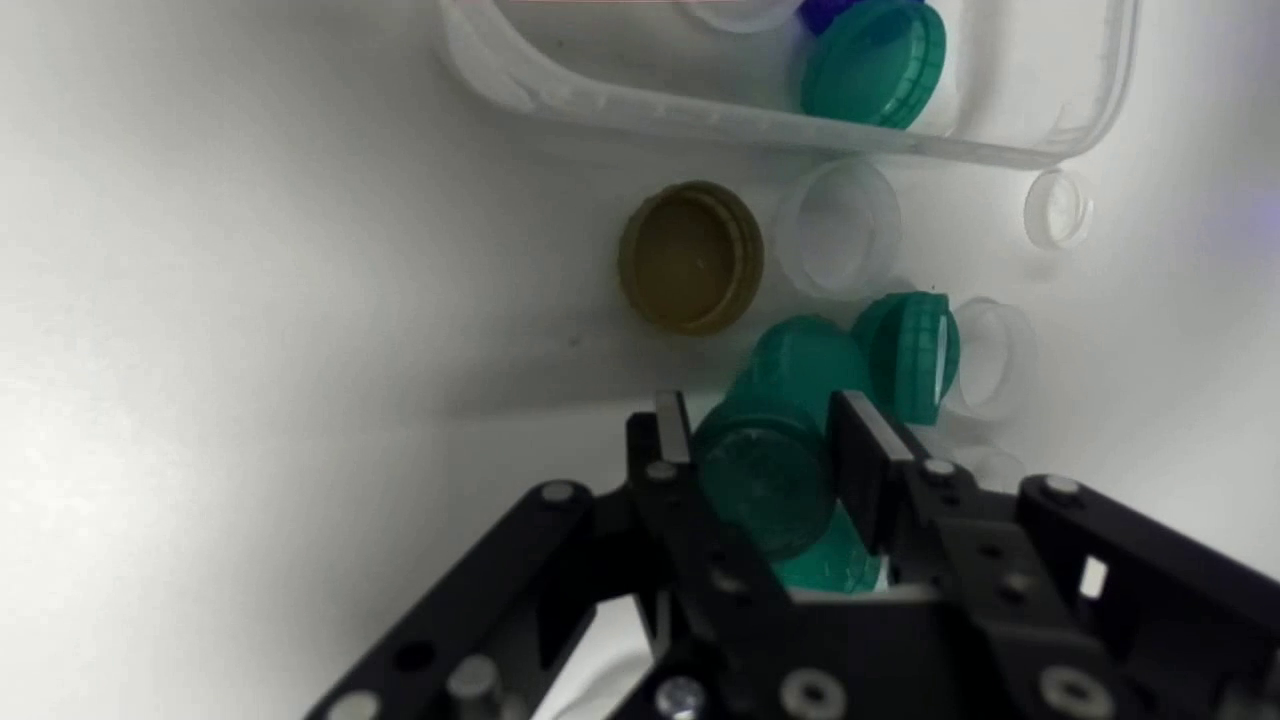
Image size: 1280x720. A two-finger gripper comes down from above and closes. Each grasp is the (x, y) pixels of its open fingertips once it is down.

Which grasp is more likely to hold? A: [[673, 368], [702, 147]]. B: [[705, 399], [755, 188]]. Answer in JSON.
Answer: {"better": "A", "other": "slips"}

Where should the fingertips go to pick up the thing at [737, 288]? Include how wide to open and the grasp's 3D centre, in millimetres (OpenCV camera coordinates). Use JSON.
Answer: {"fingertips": [[669, 392], [713, 124]], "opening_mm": 73, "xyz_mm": [17, -27, 185]}

